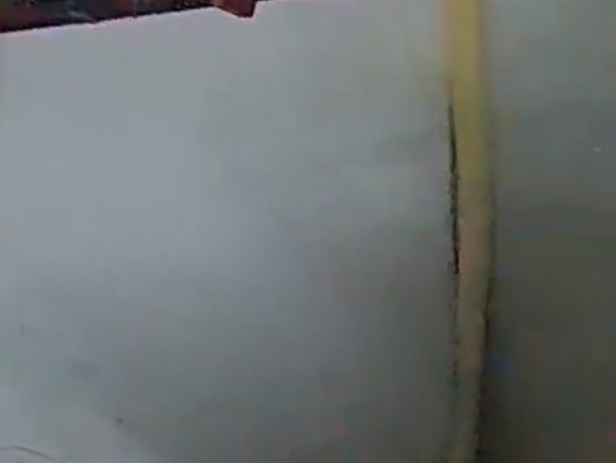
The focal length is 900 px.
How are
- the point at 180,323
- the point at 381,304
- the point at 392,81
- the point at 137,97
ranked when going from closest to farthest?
the point at 137,97 < the point at 180,323 < the point at 392,81 < the point at 381,304

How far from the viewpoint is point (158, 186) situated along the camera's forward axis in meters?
1.385

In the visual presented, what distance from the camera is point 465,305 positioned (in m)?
1.877

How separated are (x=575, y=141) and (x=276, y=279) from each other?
2.036 feet

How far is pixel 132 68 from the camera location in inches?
50.68

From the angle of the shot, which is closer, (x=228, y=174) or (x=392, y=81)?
(x=228, y=174)

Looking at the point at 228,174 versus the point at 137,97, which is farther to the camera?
the point at 228,174

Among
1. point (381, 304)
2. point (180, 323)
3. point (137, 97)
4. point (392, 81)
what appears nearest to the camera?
point (137, 97)

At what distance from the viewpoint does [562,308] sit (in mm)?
1825

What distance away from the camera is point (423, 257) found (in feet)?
5.968

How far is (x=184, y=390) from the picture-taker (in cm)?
149.0

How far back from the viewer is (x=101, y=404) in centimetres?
139.3

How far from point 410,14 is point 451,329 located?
26.35 inches

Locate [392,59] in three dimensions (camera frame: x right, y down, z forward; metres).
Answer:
(0.152, -0.309, 1.614)

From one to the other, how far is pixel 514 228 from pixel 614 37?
0.436 metres

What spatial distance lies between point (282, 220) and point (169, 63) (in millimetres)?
372

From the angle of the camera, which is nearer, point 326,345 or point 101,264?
point 101,264

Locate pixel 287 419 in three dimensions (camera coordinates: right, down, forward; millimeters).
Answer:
(-36, 347, 1683)

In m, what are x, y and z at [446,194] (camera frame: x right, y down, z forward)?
(0.277, -0.073, 1.790)

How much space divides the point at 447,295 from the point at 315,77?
1.890ft

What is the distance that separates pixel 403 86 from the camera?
1.645 meters

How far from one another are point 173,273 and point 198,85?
298mm

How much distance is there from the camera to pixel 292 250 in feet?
5.309
